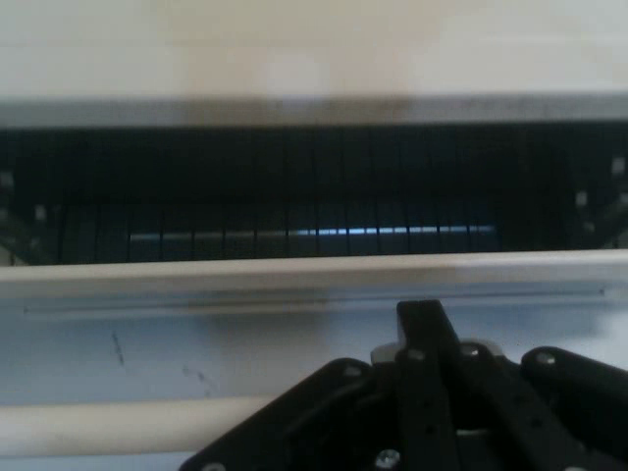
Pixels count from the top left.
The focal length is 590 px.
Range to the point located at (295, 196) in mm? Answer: 480 millimeters
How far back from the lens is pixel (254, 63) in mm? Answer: 198 millimeters
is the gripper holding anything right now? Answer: no, i can't see anything held in its fingers.
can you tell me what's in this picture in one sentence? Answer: a black gripper is in front of a pale, partly open front panel with a dark space behind it.
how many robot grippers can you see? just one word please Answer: one
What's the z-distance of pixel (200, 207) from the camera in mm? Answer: 479 millimeters
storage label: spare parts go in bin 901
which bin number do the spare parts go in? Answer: the spare parts go in bin 901.
